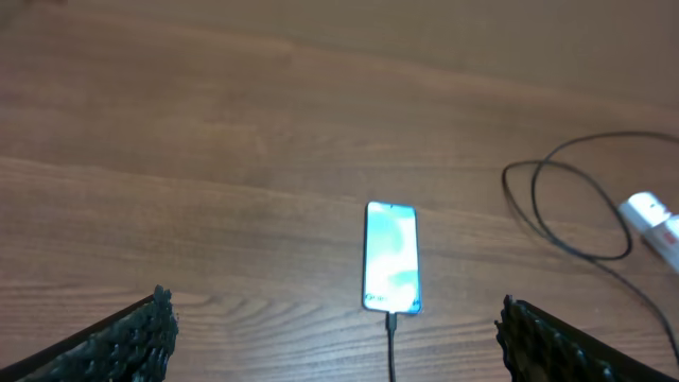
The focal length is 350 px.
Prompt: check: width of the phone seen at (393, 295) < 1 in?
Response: No

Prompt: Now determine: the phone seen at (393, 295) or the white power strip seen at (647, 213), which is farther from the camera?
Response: The white power strip

